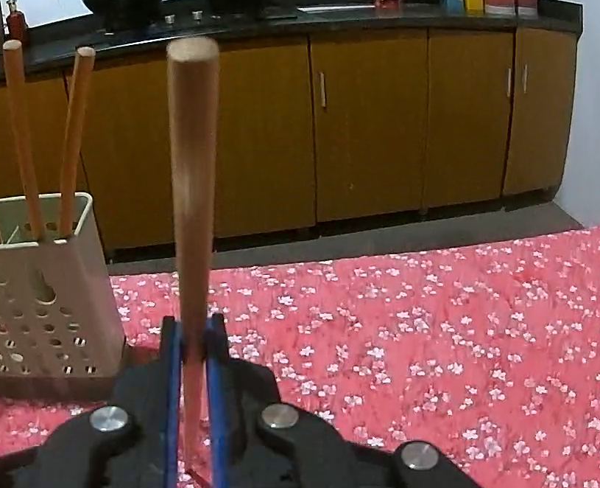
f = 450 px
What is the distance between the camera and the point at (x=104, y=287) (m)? 0.282 meters or so.
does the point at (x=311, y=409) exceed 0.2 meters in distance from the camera Yes.
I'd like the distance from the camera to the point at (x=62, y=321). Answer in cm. It's 25.3 centimeters away.
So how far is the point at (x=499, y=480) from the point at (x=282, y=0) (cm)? About 182.8 centimeters, straight-line.
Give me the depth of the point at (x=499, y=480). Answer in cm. The camera is 24.2 centimeters from the point at (x=499, y=480).
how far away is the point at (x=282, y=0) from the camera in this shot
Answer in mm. Maybe 1666 millimeters.
